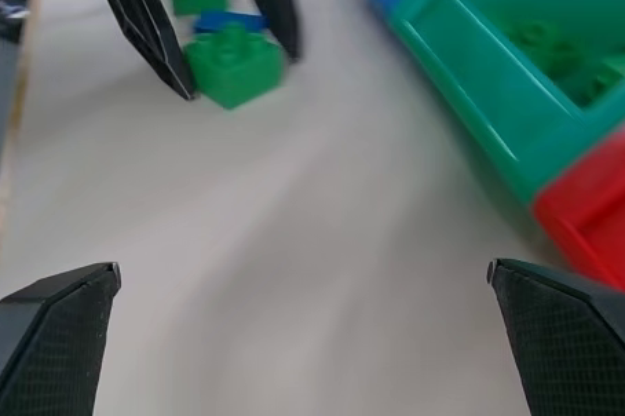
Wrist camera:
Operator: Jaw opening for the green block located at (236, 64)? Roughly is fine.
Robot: 4 cm
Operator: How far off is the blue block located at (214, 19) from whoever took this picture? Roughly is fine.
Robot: 26 cm
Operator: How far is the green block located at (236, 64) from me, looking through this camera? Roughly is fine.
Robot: 23 cm
